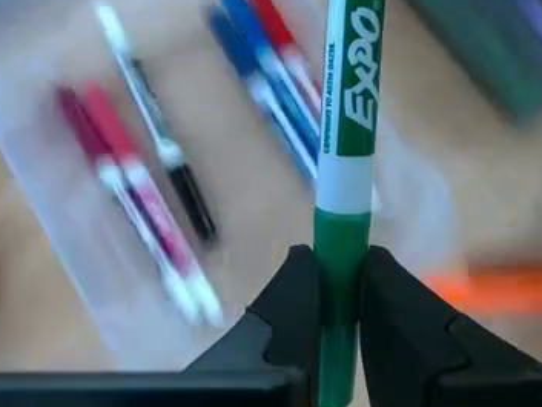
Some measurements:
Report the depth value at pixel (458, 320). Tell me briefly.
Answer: It's 72 mm away.
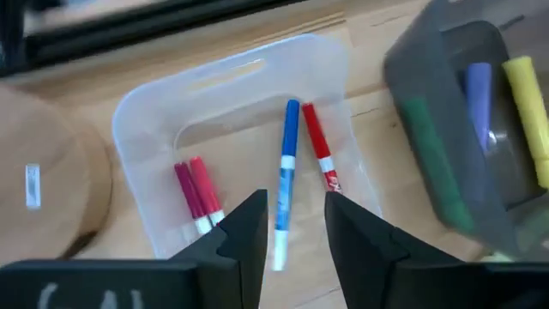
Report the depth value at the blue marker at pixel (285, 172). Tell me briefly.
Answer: It's 225 mm away.
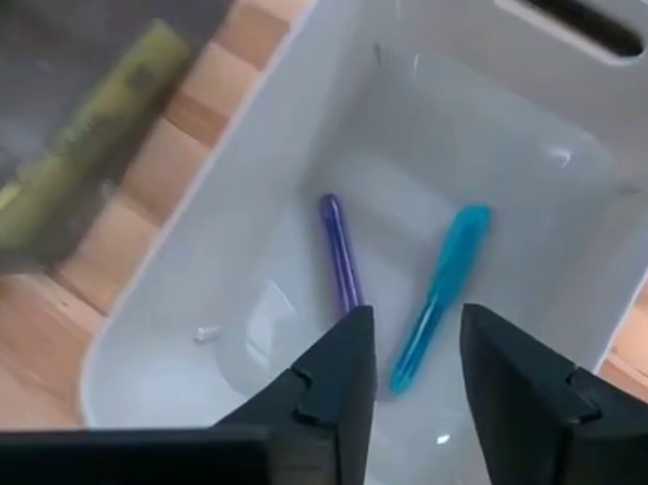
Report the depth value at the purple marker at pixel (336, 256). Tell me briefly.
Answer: It's 214 mm away.
